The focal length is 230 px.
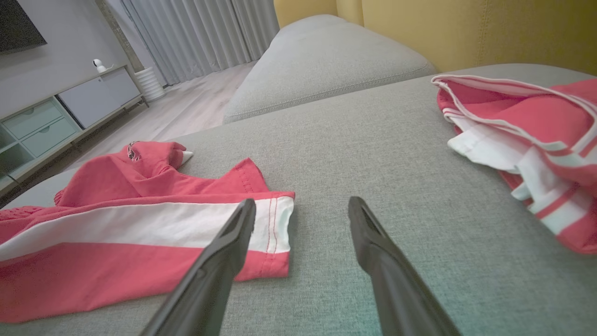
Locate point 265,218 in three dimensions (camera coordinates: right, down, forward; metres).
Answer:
(-0.024, 0.023, 0.165)

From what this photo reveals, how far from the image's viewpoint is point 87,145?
6.932 ft

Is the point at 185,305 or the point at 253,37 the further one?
the point at 253,37

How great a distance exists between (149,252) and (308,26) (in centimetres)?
169.8

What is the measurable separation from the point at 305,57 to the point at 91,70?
276.6 centimetres

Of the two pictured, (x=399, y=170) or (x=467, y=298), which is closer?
(x=467, y=298)

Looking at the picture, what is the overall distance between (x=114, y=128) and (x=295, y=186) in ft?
9.62

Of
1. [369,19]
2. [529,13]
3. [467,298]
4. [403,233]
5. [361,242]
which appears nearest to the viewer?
[361,242]

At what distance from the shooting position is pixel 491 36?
411 millimetres

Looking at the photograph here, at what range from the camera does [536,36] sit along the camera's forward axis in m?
0.39

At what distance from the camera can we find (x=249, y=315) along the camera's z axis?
0.14 m

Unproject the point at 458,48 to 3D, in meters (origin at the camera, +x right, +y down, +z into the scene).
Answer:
(0.337, -0.292, 0.472)

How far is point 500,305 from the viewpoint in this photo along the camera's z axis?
0.11 metres

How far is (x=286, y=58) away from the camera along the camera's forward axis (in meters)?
0.77

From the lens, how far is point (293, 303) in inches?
5.32

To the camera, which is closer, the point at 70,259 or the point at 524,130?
the point at 524,130

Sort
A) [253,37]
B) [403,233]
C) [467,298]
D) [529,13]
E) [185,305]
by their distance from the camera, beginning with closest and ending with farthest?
1. [185,305]
2. [467,298]
3. [403,233]
4. [529,13]
5. [253,37]

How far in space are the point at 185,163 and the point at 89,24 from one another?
11.024ft

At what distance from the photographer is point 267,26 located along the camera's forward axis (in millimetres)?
3095

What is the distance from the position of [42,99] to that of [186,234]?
2428mm

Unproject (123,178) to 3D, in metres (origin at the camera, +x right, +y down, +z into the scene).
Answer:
(-0.164, -0.008, 0.211)

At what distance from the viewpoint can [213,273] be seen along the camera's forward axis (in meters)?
0.07

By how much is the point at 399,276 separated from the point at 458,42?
598 mm
